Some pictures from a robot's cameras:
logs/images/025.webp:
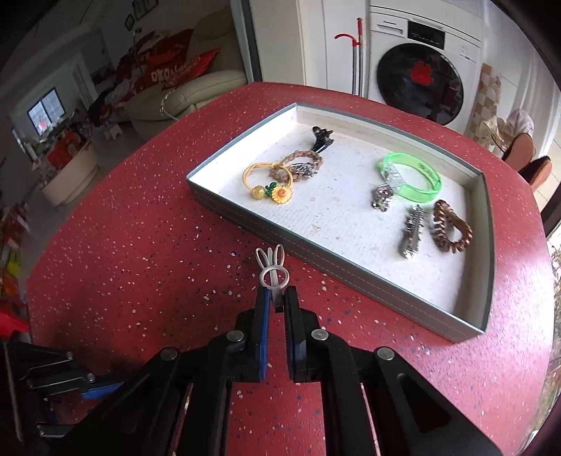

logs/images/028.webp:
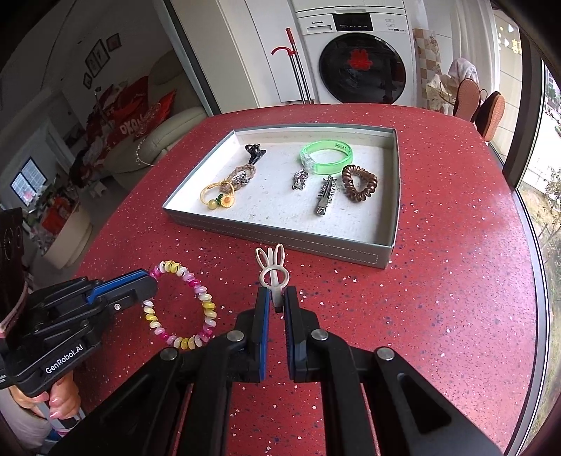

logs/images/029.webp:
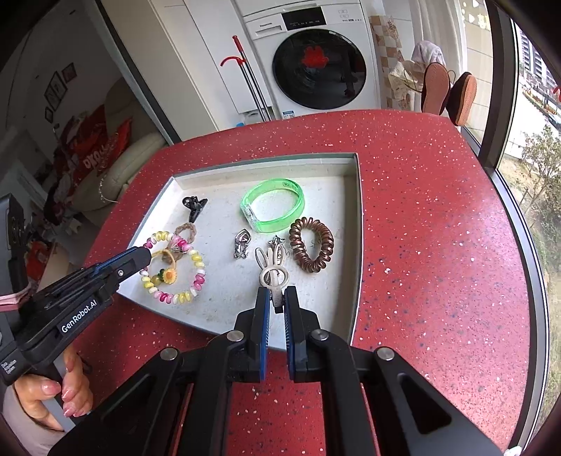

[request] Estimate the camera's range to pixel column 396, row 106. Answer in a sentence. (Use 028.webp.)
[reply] The distance between the camera and pixel column 396, row 106 comes out to 35.9cm.
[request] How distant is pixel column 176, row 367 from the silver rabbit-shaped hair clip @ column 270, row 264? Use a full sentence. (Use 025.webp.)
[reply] The straight-line distance between the silver rabbit-shaped hair clip @ column 270, row 264 and pixel column 176, row 367 is 9.2cm.
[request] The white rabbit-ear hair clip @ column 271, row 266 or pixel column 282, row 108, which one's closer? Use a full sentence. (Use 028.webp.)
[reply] Out of pixel column 282, row 108 and the white rabbit-ear hair clip @ column 271, row 266, closest to the camera is the white rabbit-ear hair clip @ column 271, row 266.
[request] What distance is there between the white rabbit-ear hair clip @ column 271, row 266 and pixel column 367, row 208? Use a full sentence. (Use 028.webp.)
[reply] Between the white rabbit-ear hair clip @ column 271, row 266 and pixel column 367, row 208, the distance is 14.0cm.
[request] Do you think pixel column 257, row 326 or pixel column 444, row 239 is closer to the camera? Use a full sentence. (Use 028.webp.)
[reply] Out of pixel column 257, row 326 and pixel column 444, row 239, closest to the camera is pixel column 257, row 326.
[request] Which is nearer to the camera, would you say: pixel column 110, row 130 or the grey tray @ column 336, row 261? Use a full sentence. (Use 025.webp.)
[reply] Comparing pixel column 110, row 130 with the grey tray @ column 336, row 261, the nearer to the camera is the grey tray @ column 336, row 261.
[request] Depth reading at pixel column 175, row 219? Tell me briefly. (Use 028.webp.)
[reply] The scene depth at pixel column 175, row 219 is 28.6cm.
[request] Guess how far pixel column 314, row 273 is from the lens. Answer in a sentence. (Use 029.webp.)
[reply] The distance between the camera and pixel column 314, row 273 comes out to 19.1cm.
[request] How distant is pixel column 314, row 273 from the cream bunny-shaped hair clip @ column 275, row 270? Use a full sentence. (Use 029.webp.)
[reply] A string stretched from the cream bunny-shaped hair clip @ column 275, row 270 to pixel column 314, row 273 would measure 6.3cm.
